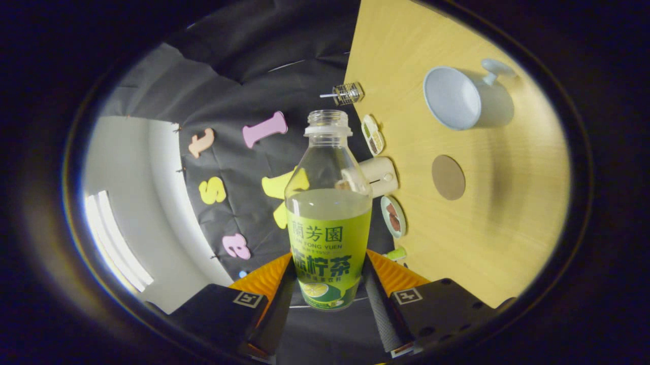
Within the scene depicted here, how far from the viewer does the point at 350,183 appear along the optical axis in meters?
0.09

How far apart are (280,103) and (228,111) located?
14.59 inches

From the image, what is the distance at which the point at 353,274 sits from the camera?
10.1 cm

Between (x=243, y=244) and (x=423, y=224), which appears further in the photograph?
(x=243, y=244)

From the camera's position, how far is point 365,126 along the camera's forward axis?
0.66 metres

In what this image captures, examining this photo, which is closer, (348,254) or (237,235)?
(348,254)

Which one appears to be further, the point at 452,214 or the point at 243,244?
the point at 243,244

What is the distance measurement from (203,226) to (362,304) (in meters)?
1.24

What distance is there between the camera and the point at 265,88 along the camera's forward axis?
744 mm

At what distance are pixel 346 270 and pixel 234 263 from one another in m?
1.23

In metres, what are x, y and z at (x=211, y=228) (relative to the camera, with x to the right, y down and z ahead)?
(-0.832, 0.347, 0.887)

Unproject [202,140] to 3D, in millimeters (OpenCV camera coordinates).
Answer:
(-865, -358, 810)

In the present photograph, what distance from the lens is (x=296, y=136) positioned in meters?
0.79

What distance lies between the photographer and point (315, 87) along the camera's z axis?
28.81 inches

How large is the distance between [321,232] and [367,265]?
2.25 inches

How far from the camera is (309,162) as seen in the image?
9.7cm

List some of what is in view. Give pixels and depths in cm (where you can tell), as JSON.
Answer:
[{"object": "round brown coaster", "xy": [448, 176], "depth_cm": 28.9}, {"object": "light wooden table", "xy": [507, 244]}, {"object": "clear plastic bottle", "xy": [327, 213]}, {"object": "pale blue cup", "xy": [459, 98]}]

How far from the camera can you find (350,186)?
0.305 ft
